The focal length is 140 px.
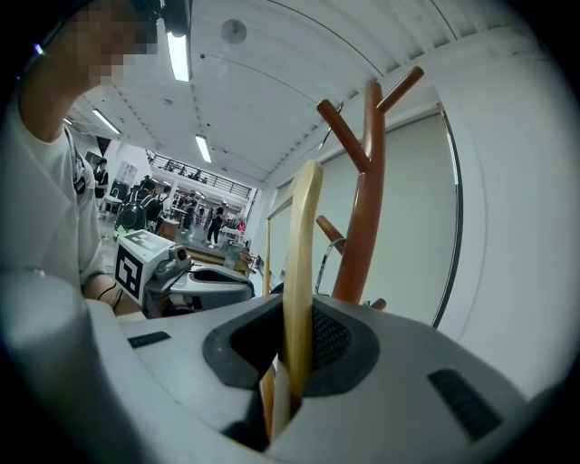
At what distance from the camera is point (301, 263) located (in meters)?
0.098

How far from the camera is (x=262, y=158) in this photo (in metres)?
2.930

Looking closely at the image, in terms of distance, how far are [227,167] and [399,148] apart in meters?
4.296

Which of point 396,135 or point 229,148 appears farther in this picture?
point 229,148

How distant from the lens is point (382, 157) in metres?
0.140

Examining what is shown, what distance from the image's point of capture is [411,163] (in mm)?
718

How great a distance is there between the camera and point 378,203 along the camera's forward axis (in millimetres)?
136

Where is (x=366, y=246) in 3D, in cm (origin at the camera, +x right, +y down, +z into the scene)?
(7.7, 1.8, 13.3)

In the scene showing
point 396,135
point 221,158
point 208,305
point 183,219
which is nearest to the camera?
point 208,305

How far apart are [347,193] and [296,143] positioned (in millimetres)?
1480

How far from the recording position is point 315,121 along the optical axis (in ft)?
5.003

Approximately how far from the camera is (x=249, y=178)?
14.142 feet

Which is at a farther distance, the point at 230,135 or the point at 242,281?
the point at 230,135

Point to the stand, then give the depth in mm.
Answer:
(362, 199), 142 mm

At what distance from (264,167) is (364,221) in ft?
12.213

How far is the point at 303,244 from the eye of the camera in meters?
0.104

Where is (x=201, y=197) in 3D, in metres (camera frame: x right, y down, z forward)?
(-3.528, -1.211, 4.649)

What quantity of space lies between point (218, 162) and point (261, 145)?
1.979m
